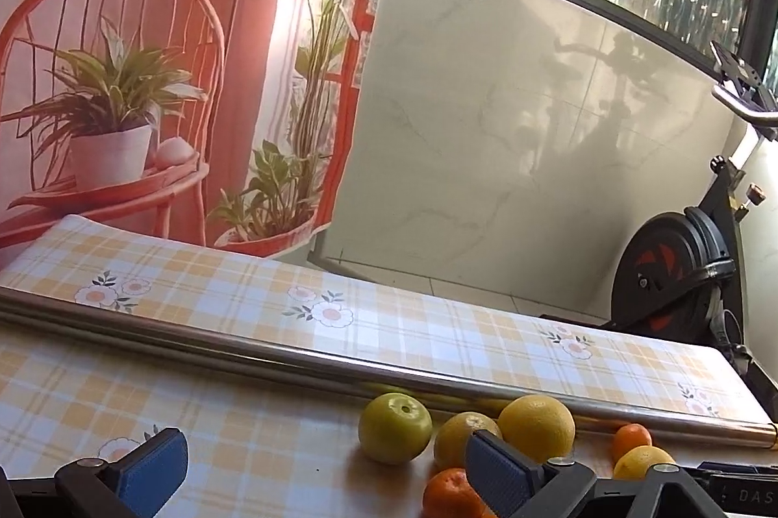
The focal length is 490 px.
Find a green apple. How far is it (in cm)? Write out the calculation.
Location: (396, 425)
Opposite edges: (358, 428), (432, 428)
Apparent span = 432 - 358 = 74 px
True span ≈ 4.7 cm
Distance = focal length * true span / apparent span = 490 * 4.7 / 74 = 31.1 cm
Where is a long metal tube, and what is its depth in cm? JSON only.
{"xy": [204, 348], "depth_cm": 34.0}
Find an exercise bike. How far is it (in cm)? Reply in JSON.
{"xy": [677, 287], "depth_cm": 102.6}
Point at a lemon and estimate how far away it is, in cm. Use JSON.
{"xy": [536, 425], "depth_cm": 30.0}
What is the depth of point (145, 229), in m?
0.74
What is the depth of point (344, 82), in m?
1.04
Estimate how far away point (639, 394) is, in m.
0.43
